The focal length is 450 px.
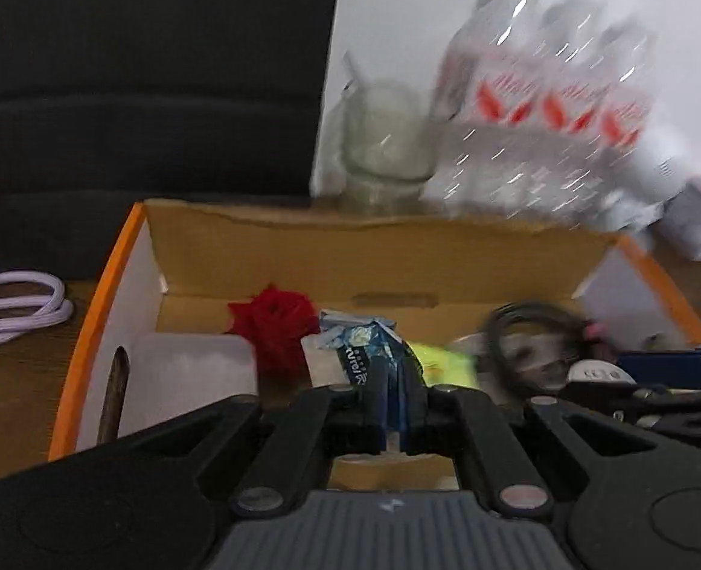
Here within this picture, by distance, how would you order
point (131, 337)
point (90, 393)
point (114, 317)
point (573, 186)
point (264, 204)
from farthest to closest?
point (573, 186), point (264, 204), point (131, 337), point (114, 317), point (90, 393)

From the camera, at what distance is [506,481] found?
0.201ft

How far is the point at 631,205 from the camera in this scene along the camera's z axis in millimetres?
379

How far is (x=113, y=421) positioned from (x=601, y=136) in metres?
0.388

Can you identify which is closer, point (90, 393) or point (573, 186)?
point (90, 393)

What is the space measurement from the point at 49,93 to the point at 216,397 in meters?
0.185

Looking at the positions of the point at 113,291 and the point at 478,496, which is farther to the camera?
the point at 113,291

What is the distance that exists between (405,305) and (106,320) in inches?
7.30

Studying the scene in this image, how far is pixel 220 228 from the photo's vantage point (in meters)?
0.238

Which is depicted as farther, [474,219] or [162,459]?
[474,219]

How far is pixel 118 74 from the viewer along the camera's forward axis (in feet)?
0.639

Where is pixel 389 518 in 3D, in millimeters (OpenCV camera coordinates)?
(5, 33, 57)

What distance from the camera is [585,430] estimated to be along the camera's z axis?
0.077 metres

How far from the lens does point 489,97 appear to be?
288 mm

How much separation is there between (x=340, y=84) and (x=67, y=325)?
255 millimetres

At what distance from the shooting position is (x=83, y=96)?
0.648 ft

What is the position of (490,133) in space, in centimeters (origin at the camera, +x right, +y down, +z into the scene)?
(10.3, -11.2, 31.1)

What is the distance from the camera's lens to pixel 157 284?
0.816 ft

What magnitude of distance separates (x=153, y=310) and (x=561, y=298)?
0.281 m

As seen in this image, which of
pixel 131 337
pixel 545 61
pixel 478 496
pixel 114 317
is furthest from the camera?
pixel 545 61

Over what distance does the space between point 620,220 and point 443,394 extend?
39.1 centimetres

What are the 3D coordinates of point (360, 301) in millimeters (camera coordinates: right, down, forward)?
(6, 10, 289)

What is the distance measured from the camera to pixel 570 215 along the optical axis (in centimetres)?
40.9
